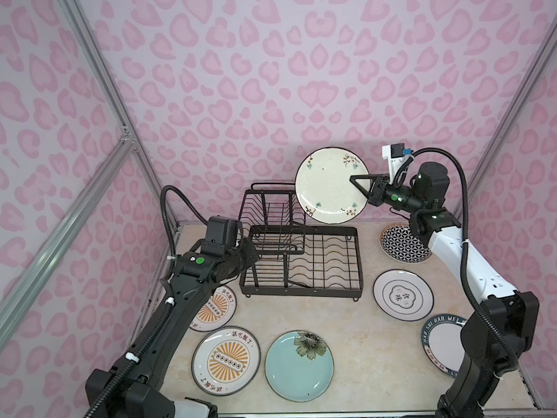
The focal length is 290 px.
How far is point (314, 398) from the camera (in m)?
0.787
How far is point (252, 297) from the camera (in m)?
1.007
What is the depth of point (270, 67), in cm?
83.4
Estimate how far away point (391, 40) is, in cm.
79.1
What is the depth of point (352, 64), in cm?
83.1
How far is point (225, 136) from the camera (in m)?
0.979
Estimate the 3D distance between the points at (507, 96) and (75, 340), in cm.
138.4
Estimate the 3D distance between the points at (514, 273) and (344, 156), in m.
0.692
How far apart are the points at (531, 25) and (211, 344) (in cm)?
122.9
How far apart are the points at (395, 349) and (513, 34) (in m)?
0.911
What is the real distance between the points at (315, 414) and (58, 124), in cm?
95.8
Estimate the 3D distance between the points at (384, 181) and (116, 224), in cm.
79.6
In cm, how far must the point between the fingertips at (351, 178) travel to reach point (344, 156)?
6.0
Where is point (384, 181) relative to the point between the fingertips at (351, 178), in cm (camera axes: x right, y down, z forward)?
6.8, 2.1, -6.1
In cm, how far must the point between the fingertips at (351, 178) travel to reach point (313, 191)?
10.5
